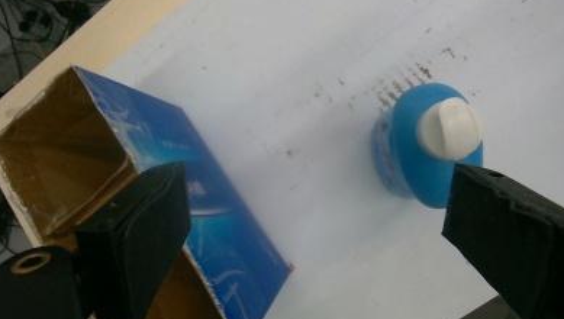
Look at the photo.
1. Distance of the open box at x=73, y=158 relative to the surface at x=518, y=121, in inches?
18.7 inches
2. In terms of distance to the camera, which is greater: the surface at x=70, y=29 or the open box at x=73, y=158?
The surface at x=70, y=29
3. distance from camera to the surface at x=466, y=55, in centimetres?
34.8 centimetres
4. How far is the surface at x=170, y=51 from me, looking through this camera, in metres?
0.415 metres
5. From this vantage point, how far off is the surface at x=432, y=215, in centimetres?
34.8 centimetres
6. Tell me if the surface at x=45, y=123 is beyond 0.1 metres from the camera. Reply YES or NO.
YES
